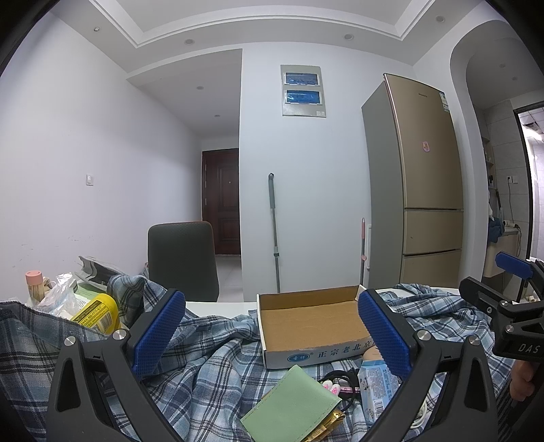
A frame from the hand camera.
1. Which is the far one, the spot at pixel <285, 190> or the spot at pixel <336, 389>? Tell me briefly.
The spot at pixel <285, 190>, by depth.
2. Report the depth value at the spot at pixel <247, 235>. Roughly is fine. Tell me briefly.
Roughly 1.5 m.
3. Out of the spot at pixel <383, 256> and the spot at pixel <321, 233>, which is closer in? Answer in a sentence.
The spot at pixel <383, 256> is in front.
4. Is the spot at pixel <334, 140> at less than 0.8 m from the camera?
no
